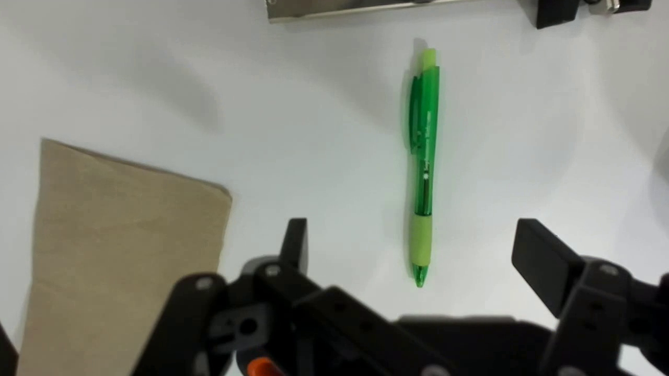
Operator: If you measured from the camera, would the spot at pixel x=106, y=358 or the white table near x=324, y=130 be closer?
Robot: Going with the white table near x=324, y=130.
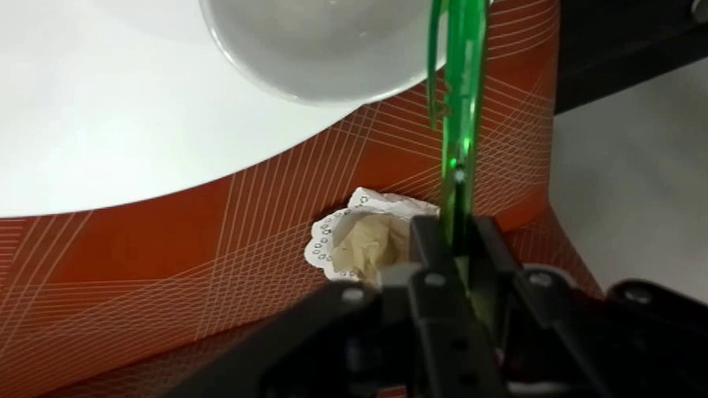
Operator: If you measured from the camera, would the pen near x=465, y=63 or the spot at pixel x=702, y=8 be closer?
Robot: Going with the pen near x=465, y=63.
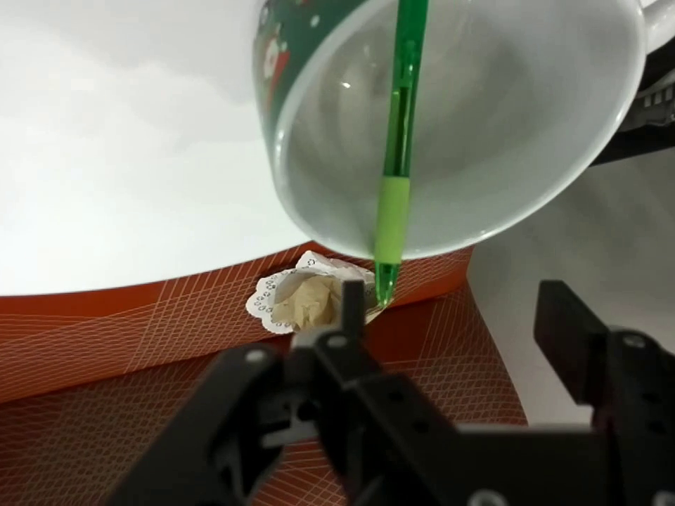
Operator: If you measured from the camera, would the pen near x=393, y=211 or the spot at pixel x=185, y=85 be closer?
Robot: Going with the pen near x=393, y=211.
